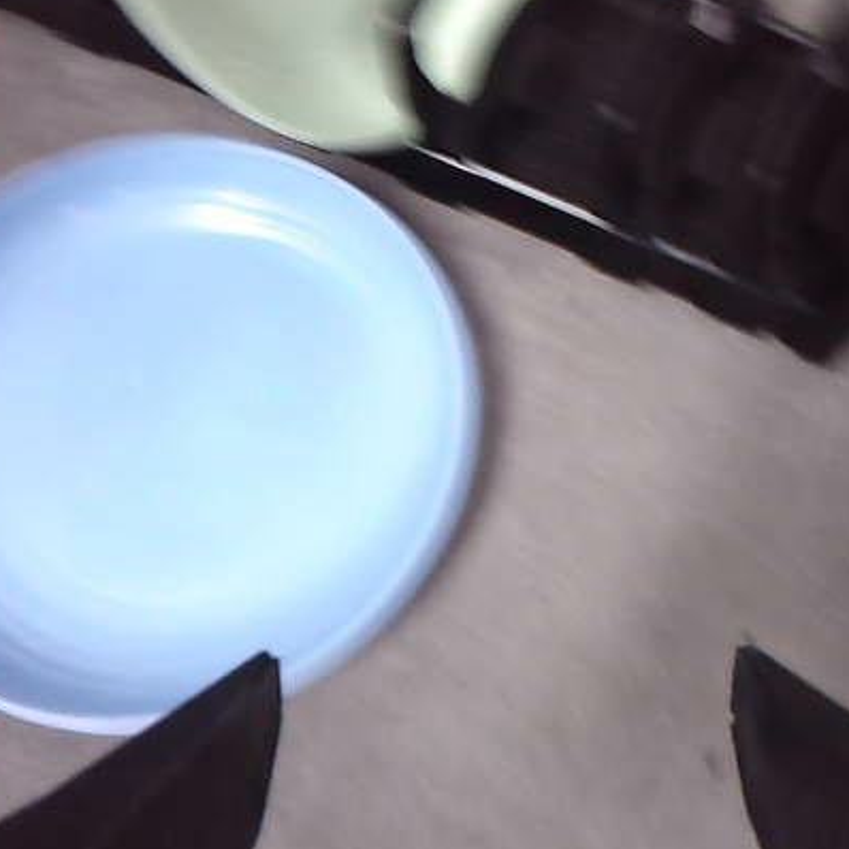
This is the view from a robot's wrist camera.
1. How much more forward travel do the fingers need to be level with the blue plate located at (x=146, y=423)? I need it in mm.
The blue plate located at (x=146, y=423): 208 mm.
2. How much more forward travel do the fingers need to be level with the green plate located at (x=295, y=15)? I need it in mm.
The green plate located at (x=295, y=15): 248 mm.
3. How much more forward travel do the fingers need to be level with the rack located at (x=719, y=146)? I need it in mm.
The rack located at (x=719, y=146): 264 mm.
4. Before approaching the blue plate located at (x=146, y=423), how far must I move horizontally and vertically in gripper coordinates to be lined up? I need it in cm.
It's 12.2 cm left and 3.9 cm down in the gripper's frame.
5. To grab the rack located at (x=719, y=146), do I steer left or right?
I'm going with right.
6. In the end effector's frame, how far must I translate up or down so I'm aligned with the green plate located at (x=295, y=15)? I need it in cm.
Go 9.1 cm up.
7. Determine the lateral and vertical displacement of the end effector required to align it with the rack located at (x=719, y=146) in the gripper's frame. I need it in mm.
The alignment correction needed for the rack located at (x=719, y=146) in the gripper's frame is 79 mm right and 49 mm up.
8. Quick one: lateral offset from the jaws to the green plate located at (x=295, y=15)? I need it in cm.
Just about 6.9 cm left.
